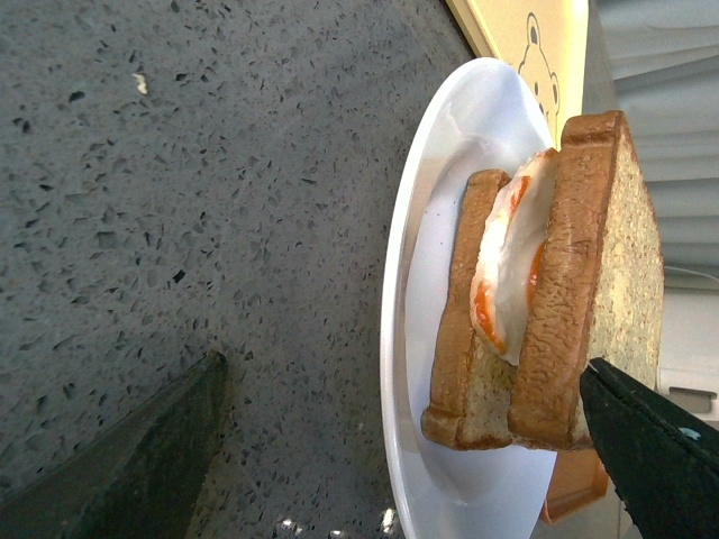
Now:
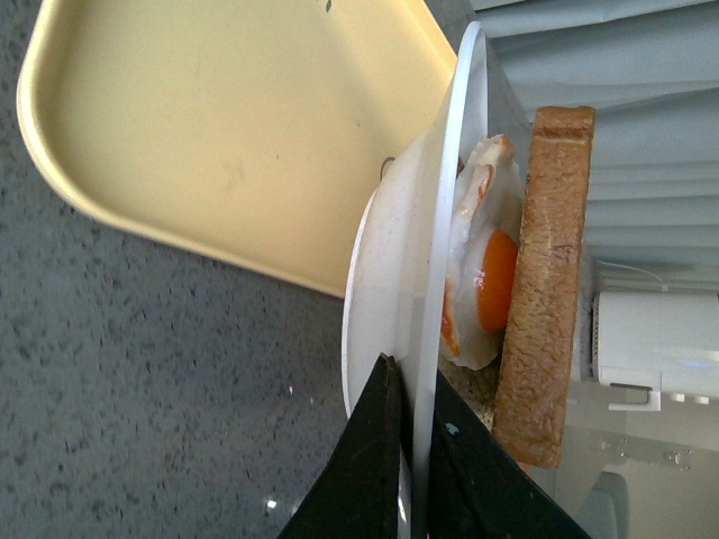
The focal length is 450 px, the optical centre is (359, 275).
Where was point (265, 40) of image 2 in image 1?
out of view
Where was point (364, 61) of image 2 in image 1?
out of view
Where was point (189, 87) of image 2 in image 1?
out of view
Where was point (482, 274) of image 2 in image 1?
moved
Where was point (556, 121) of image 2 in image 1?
moved
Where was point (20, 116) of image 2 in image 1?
out of view
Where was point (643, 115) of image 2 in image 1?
out of view
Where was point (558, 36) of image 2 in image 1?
out of view
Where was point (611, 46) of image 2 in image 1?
out of view
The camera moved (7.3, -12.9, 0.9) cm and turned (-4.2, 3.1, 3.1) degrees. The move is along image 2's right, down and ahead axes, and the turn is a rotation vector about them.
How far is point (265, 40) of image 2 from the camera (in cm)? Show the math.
Same point in image 1: out of view, so can't triangulate
Depth ≈ 19.9 cm
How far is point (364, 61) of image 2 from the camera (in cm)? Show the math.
Same point in image 1: out of view, so can't triangulate
Depth ≈ 26.7 cm
